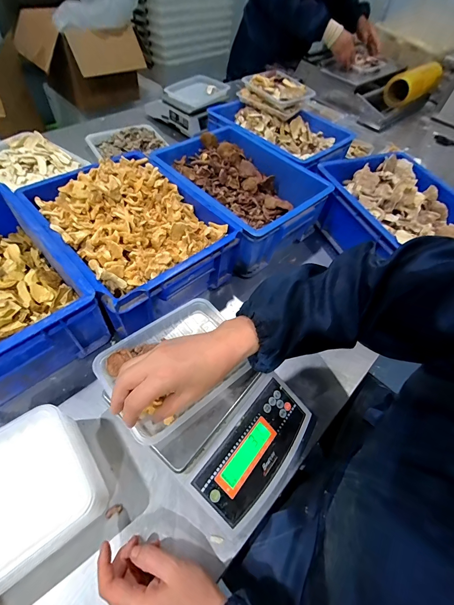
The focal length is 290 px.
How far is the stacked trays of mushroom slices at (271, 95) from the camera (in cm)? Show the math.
Edge pixels: (242, 78), (303, 105)
Real size ≈ 18.8 cm
Size in the image = sqrt((303 - 242)^2 + (105 - 78)^2) = 67 px
Depth = focal length * real size / size in the image = 290 * 18.8 / 67 = 81.4 cm
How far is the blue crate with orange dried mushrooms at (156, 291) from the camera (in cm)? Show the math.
Edge pixels: (16, 192), (232, 274)
Real size ≈ 44.8 cm
Size in the image = sqrt((232 - 16)^2 + (274 - 192)^2) = 231 px
Depth = focal length * real size / size in the image = 290 * 44.8 / 231 = 56.2 cm
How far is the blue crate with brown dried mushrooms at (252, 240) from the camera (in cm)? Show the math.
Edge pixels: (170, 145), (259, 270)
Real size ≈ 35.7 cm
Size in the image = sqrt((259 - 170)^2 + (270 - 145)^2) = 153 px
Depth = focal length * real size / size in the image = 290 * 35.7 / 153 = 67.7 cm
